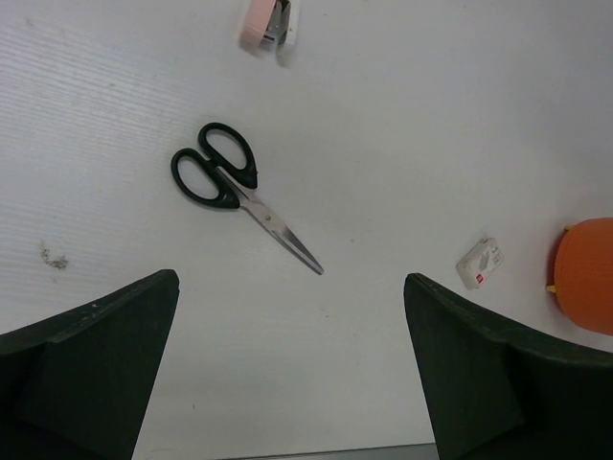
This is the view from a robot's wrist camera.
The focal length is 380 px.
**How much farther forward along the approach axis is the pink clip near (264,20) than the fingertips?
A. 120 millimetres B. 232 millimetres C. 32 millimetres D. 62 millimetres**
B

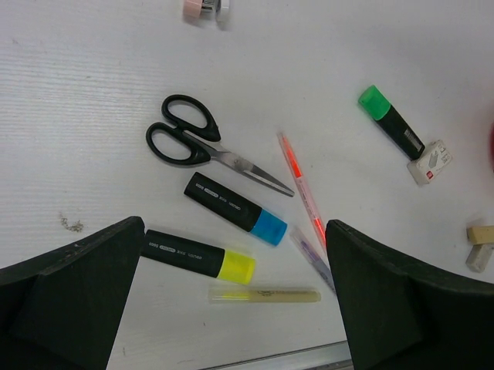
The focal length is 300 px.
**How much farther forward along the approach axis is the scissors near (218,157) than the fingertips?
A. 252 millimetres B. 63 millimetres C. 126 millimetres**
C

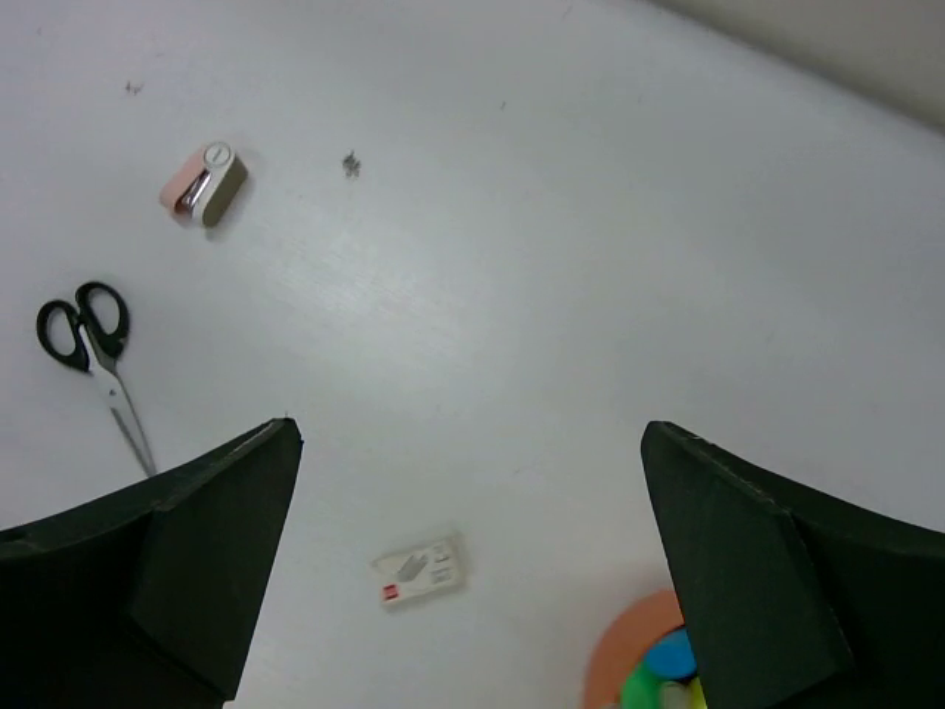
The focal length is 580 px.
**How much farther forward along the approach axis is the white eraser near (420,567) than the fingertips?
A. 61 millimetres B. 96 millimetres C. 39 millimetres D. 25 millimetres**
A

